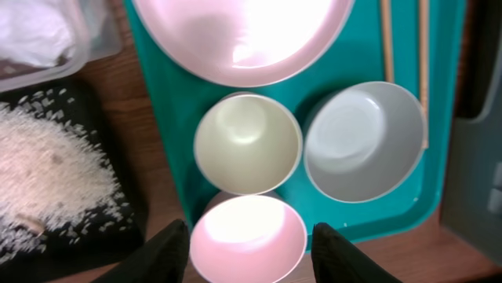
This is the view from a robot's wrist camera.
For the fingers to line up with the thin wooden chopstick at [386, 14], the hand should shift 13.0 centimetres right.
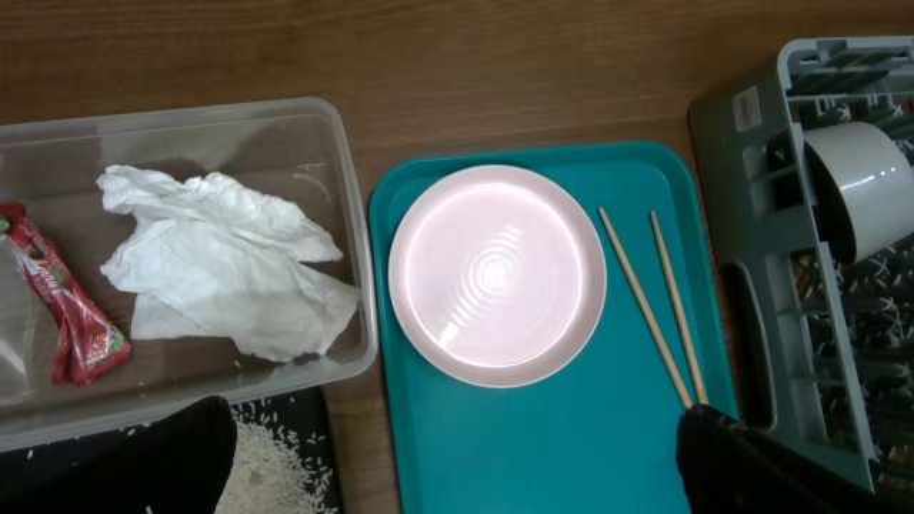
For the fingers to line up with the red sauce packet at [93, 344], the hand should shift 26.4 centimetres left.
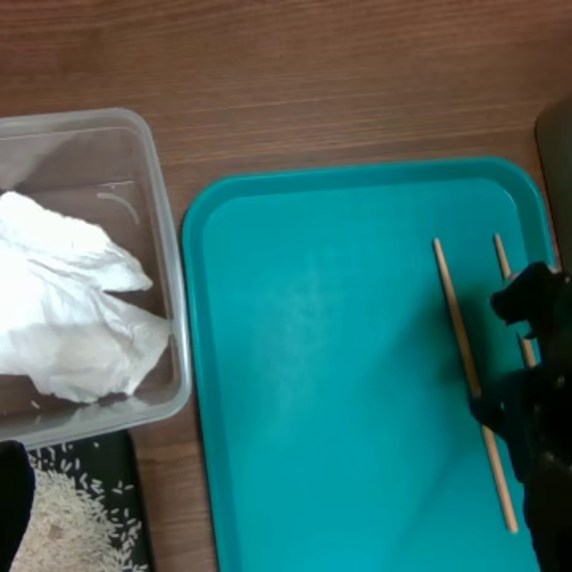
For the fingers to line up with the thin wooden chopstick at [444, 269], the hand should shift 13.6 centimetres right.
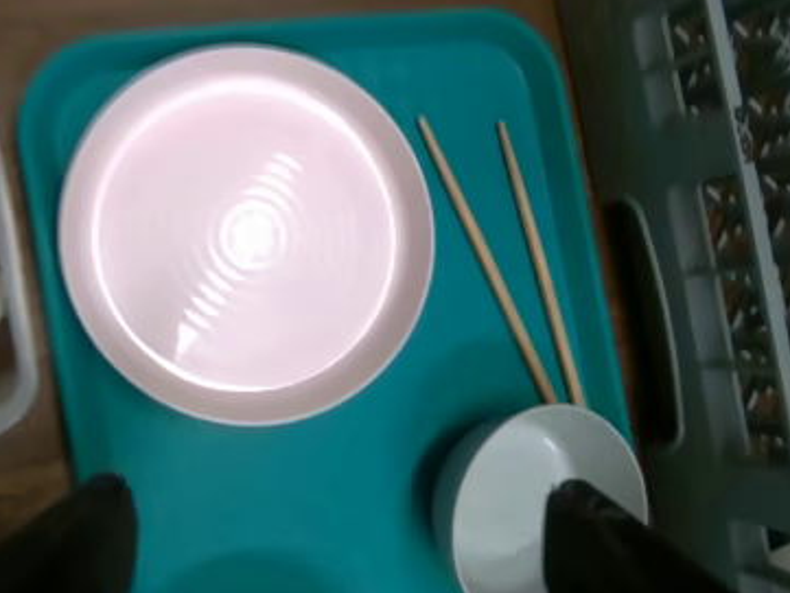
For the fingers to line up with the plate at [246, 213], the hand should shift 5.0 centimetres left.
